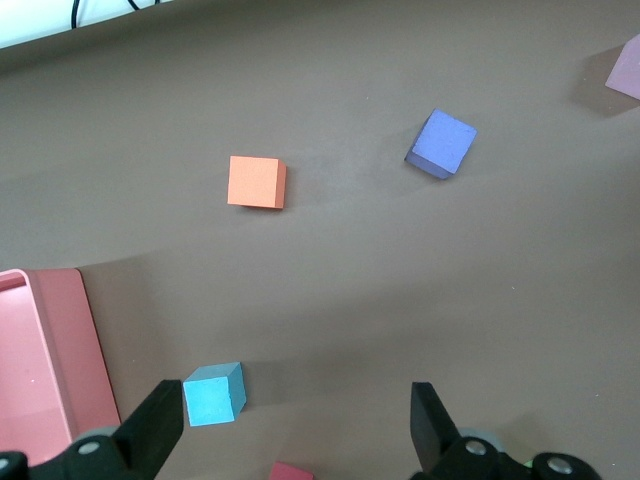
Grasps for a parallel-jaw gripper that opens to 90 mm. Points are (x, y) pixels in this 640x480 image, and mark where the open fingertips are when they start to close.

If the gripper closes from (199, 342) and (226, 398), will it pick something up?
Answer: No

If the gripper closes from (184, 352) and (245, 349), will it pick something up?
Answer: No

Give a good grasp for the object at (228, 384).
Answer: [[187, 396], [249, 386]]

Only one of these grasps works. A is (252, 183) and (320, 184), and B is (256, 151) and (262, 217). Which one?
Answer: B

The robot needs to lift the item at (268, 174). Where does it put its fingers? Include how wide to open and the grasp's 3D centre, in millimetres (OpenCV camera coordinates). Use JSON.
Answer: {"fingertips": [[240, 212], [274, 156]], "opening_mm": 86, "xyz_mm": [-86, -78, 507]}

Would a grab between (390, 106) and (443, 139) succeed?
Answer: No

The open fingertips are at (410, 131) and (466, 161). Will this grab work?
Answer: Yes

